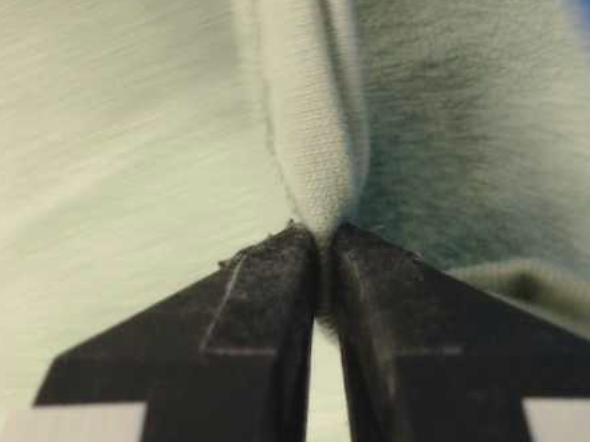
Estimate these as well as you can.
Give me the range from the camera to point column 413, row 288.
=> 4.4 inches or so.
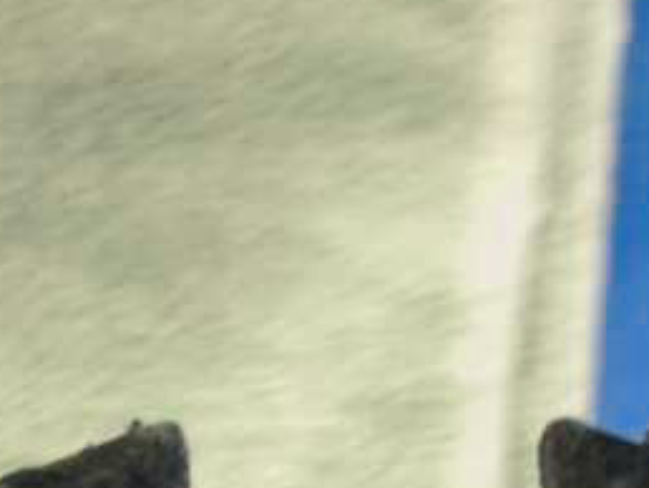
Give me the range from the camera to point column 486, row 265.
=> 10.0 inches or so.
